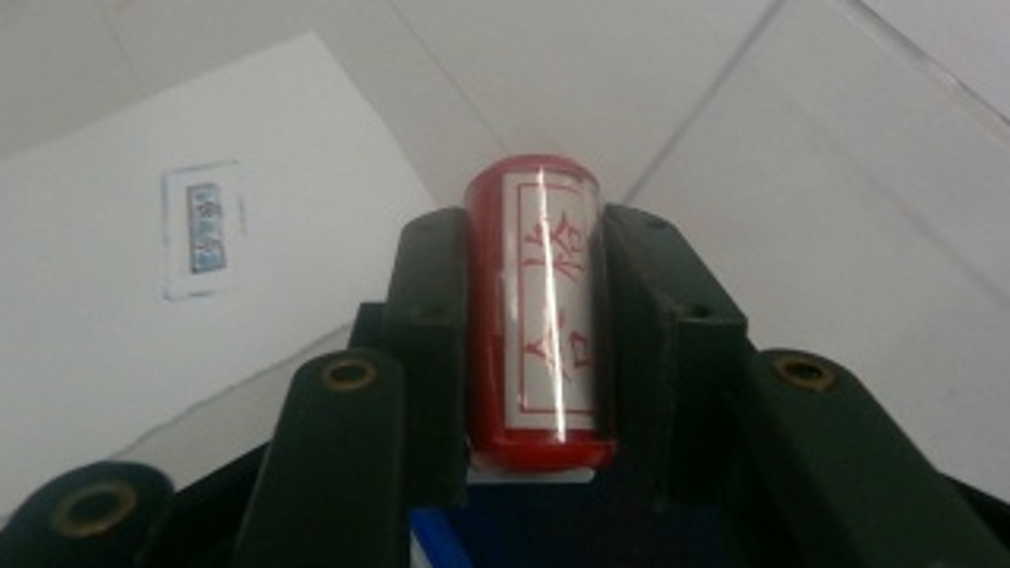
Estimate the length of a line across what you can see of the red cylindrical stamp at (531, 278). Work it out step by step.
Real span ~ 4.5 cm
Edge pixels: (524, 156), (543, 467)
Span in pixels = sqrt((543 - 524)**2 + (467 - 156)**2) = 312 px
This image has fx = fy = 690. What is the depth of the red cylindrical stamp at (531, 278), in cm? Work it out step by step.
Distance = focal length * real span / span in pixels = 690 * 4.5 / 312 = 10.0 cm
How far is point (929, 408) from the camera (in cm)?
18.2
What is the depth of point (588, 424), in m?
0.09
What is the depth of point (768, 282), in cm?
19.9
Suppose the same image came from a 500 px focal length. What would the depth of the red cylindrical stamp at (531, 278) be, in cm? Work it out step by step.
Distance = focal length * real span / span in pixels = 500 * 4.5 / 312 = 7.2 cm
